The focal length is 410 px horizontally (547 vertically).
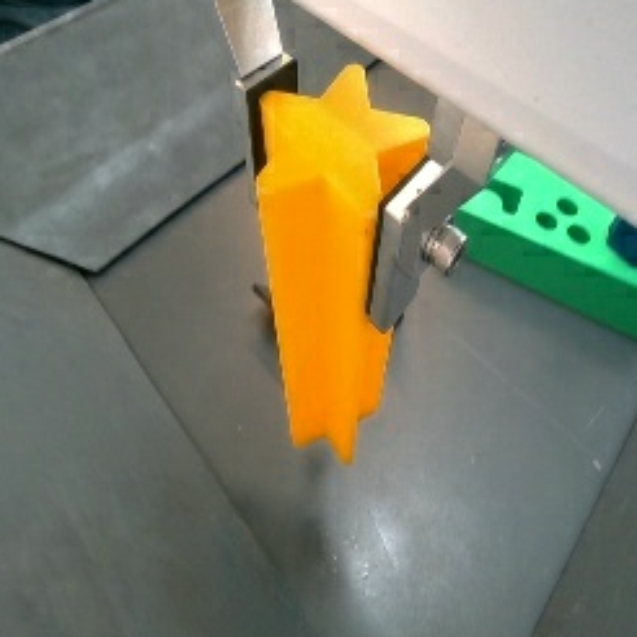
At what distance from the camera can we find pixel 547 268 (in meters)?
0.425

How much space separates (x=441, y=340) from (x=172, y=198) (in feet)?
1.175

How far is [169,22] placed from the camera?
52.6cm

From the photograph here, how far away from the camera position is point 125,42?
0.500 m

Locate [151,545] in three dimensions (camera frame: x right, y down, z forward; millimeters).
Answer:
(-115, 117, 273)

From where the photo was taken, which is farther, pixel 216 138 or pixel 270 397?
pixel 216 138

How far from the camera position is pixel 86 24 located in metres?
0.481

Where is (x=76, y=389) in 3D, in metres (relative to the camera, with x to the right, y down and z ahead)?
(-0.205, 0.045, 0.335)

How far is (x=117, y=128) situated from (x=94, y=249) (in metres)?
0.119

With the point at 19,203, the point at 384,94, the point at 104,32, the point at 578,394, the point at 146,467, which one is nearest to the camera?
the point at 146,467

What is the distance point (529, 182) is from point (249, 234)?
1.079 ft

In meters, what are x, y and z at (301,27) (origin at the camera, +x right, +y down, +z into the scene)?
(-0.026, -0.337, 0.618)

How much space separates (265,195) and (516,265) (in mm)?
400

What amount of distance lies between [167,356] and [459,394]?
30.0cm

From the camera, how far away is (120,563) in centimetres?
25.2

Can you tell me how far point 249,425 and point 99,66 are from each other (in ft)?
1.262

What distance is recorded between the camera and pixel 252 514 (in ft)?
1.134

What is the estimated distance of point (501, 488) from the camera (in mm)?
351

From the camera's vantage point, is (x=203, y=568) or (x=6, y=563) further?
(x=203, y=568)

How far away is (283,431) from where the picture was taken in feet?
1.250

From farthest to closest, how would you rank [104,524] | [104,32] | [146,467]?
[104,32]
[146,467]
[104,524]

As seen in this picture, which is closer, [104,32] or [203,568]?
[203,568]

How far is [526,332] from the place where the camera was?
0.424m
